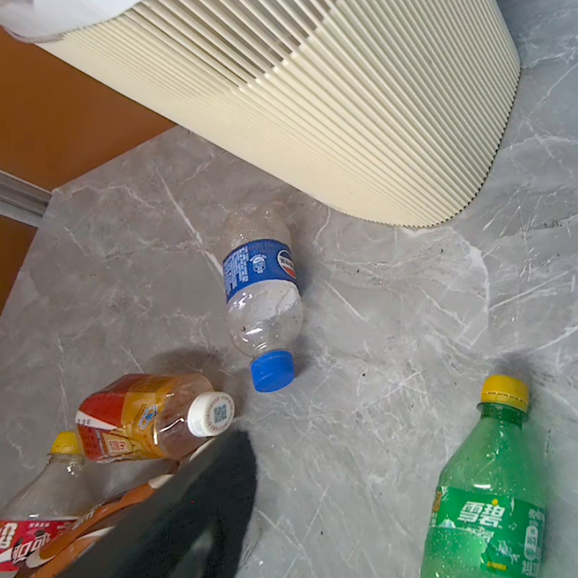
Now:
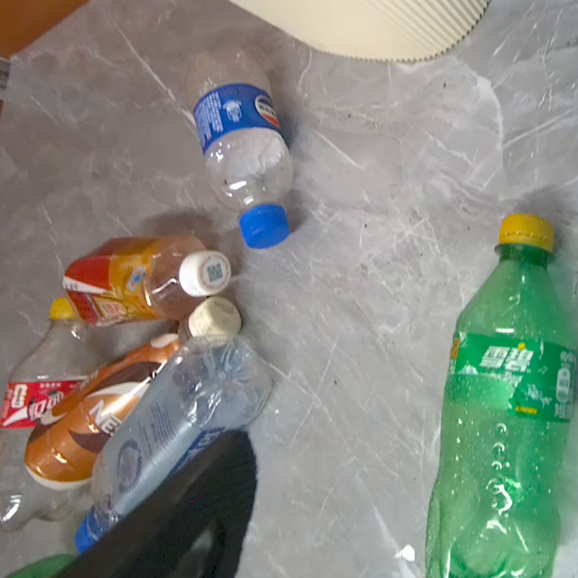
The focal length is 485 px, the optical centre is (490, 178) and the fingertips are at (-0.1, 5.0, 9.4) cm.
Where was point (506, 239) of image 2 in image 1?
[487, 397]
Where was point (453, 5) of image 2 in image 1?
[452, 186]
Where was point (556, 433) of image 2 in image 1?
out of view
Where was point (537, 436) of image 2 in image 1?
out of view
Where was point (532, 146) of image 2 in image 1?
[513, 311]
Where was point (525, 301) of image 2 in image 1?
[501, 458]
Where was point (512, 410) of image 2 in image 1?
[483, 566]
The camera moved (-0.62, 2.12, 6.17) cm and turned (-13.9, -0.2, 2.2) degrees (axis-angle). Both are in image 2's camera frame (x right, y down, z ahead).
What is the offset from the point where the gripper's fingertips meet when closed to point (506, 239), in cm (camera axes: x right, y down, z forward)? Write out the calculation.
In image 1: (487, 397)
Lens distortion: small, but non-square pixels can throw off triangulation
Estimated depth ≈ 25.8 cm
Right of the camera ≈ 0.9 cm
Down from the camera ≈ 3.0 cm
From the fingertips = (right, down, depth) - fingertips = (0.9, 3.0, 25.8) - (-0.1, 5.0, 9.4) = (1.0, -2.0, 16.4) cm
Between the fingers? no
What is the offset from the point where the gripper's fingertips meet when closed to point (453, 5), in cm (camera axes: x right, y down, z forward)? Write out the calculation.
In image 1: (452, 186)
Lens distortion: small, but non-square pixels can throw off triangulation
Estimated depth ≈ 31.2 cm
Right of the camera ≈ -2.3 cm
Down from the camera ≈ -10.4 cm
From the fingertips = (right, down, depth) - fingertips = (-2.3, -10.4, 31.2) - (-0.1, 5.0, 9.4) = (-2.2, -15.4, 21.8) cm
Between the fingers? no
